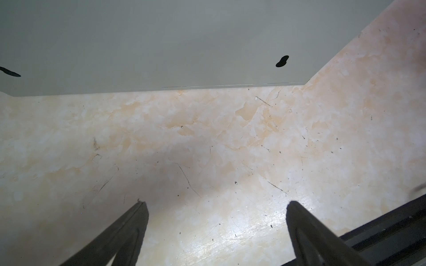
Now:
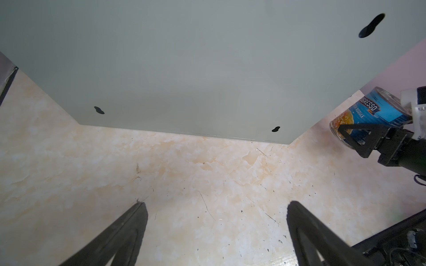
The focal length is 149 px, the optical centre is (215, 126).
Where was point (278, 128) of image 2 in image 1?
[286, 58]
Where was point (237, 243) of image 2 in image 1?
[231, 221]
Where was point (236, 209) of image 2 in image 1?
[228, 181]
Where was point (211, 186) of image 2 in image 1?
[193, 155]
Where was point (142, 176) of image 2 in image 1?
[103, 153]
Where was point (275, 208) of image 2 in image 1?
[282, 174]
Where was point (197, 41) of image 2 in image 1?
out of view
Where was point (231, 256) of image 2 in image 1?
[222, 237]
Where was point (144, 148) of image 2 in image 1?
[101, 116]
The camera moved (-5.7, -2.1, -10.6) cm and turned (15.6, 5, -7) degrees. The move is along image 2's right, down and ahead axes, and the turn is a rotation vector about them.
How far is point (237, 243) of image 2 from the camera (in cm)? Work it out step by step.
Match in image 1: (231, 221)
Lens distortion: small, but non-square pixels can throw off triangulation
Depth ~ 28.6 cm
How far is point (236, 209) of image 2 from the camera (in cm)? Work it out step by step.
Match in image 1: (228, 181)
Lens distortion: small, but non-square pixels can throw off triangulation
Depth ~ 31.3 cm
